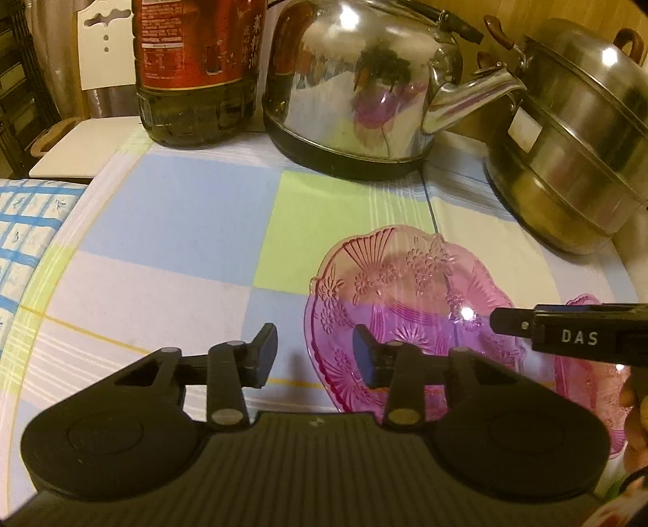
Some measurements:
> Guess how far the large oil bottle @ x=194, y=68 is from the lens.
24.6cm
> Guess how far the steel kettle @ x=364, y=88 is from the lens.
26.1cm
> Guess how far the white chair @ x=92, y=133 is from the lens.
86.5cm
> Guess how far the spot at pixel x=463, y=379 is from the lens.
7.3cm
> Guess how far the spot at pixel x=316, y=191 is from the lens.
31.6cm
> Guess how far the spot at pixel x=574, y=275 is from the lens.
30.6cm
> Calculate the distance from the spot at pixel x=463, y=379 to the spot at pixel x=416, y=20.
31.1cm
